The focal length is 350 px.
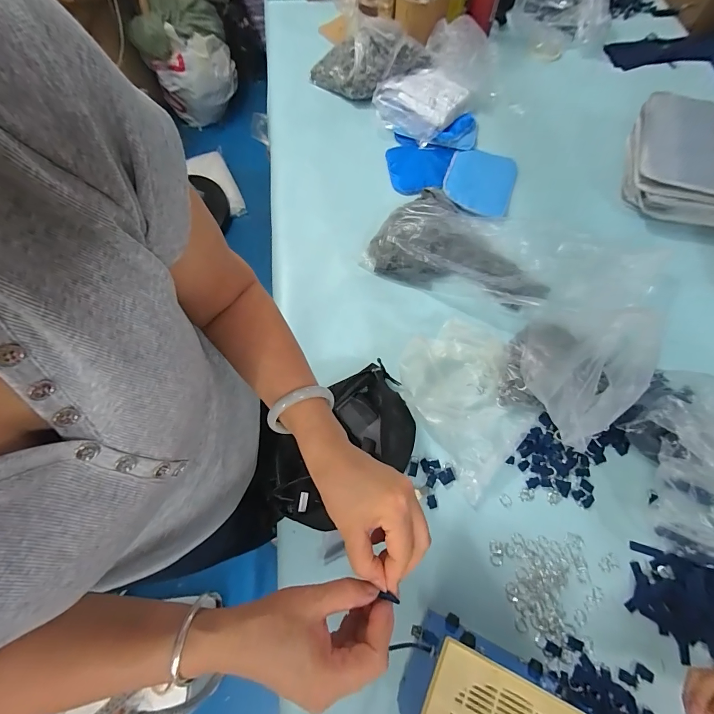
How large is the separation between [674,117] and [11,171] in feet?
3.397

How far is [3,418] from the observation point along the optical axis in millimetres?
184

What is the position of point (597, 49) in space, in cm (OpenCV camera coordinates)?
(64.6, -82.1, 90.6)

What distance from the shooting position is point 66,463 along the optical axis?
0.209 m

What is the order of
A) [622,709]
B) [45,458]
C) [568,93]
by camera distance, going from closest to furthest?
[45,458] → [622,709] → [568,93]

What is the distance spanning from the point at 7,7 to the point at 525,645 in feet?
2.373

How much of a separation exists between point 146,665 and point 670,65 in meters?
1.504

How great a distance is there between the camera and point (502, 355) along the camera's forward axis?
615mm

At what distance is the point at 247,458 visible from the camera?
0.439 metres

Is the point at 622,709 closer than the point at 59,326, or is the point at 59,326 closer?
the point at 59,326

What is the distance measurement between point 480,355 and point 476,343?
2.3cm

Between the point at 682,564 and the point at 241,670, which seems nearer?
the point at 241,670

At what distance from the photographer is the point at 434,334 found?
0.622 metres

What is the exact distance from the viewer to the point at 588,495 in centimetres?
53.6

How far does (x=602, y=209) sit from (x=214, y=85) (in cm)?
165.0

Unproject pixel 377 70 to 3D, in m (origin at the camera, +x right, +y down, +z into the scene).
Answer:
(0.050, -0.649, 0.793)

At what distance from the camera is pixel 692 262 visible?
2.181 ft

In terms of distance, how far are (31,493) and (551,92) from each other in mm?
1197

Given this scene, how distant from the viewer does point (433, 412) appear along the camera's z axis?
55.8 cm

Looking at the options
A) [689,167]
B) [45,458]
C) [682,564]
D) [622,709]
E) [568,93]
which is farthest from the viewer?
[568,93]

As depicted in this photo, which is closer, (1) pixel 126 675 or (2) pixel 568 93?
(1) pixel 126 675

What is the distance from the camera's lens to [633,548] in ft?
1.656

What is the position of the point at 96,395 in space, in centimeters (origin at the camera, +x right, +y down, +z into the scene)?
(-14.6, 2.2, 20.5)
